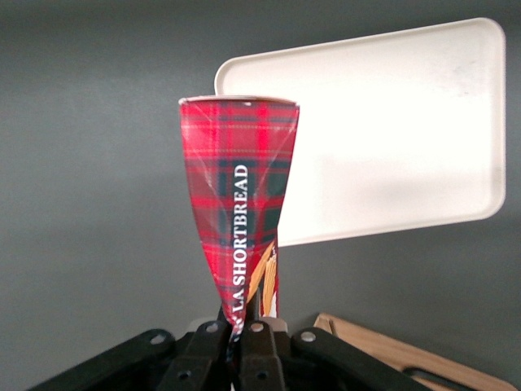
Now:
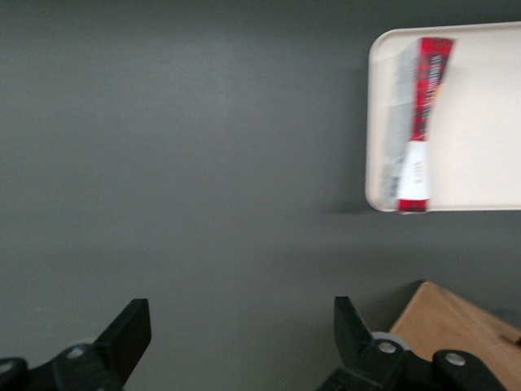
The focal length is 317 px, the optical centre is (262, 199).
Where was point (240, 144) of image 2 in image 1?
[100, 195]
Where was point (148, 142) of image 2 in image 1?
[3, 204]
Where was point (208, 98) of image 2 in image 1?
[57, 151]
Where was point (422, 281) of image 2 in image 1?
[319, 313]
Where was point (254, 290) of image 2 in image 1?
hidden
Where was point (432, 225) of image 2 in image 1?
[317, 254]
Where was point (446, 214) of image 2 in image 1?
[329, 242]
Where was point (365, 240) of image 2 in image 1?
hidden
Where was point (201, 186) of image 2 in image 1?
[69, 243]
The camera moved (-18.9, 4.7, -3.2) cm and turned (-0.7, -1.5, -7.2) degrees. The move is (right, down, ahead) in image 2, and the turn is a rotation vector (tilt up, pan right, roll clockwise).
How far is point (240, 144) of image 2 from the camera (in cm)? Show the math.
Same point in image 1: (100, 195)
Lens distortion: small
Without the rotation = (100, 195) rotated by (0.7, 1.5, 7.2) degrees = (112, 172)
Parallax in x = 112 - 240 = -128 px
Pixels from centre = 112 - 262 = -150 px
Depth = (focal length * move right - pixels from centre * move ahead) / parallax = (317 * (-18.9) - (-150) * (-3.2)) / (-128) = (-5991.3 - 480) / (-128) = -6471.3 / (-128) = 50.6 cm
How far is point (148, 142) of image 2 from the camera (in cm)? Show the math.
Same point in image 1: (3, 204)
Lens distortion: small
Without the rotation = (3, 204) rotated by (0.7, 1.5, 7.2) degrees = (18, 169)
Parallax in x = 18 - 148 = -130 px
Pixels from centre = 18 - 262 = -244 px
Depth = (focal length * move right - pixels from centre * move ahead) / parallax = (317 * (-18.9) - (-244) * (-3.2)) / (-130) = (-5991.3 - 780.8) / (-130) = -6772.1 / (-130) = 52.1 cm
